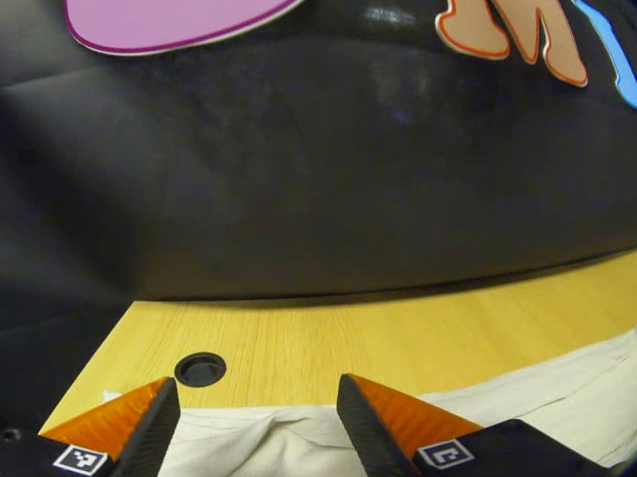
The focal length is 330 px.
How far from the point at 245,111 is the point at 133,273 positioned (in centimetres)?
26.7

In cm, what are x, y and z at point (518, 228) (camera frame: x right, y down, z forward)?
(28.5, -1.6, 38.5)

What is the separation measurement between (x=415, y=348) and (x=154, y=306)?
0.327 m

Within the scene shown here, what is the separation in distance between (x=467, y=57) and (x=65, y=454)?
0.438 m

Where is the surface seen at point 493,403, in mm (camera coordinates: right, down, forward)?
(155, 150, 202)

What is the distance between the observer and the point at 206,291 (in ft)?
1.248

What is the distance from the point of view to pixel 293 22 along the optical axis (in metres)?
0.236

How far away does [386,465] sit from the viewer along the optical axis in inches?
3.10

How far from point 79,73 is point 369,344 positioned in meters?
0.452

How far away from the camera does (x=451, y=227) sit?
372mm

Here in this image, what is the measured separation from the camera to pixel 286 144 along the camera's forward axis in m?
0.302

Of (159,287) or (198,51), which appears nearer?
(198,51)

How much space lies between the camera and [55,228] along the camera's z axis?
0.294 metres

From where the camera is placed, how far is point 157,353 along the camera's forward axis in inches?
11.53

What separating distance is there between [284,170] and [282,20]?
0.577 feet

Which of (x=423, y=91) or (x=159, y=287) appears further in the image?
(x=159, y=287)

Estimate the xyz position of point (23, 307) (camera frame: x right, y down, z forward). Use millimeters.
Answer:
(-401, 111, 290)

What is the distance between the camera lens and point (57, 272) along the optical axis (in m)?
0.311

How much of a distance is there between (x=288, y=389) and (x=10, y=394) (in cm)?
51.3

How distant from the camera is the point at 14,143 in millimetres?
229

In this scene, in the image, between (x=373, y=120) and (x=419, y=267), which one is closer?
(x=373, y=120)
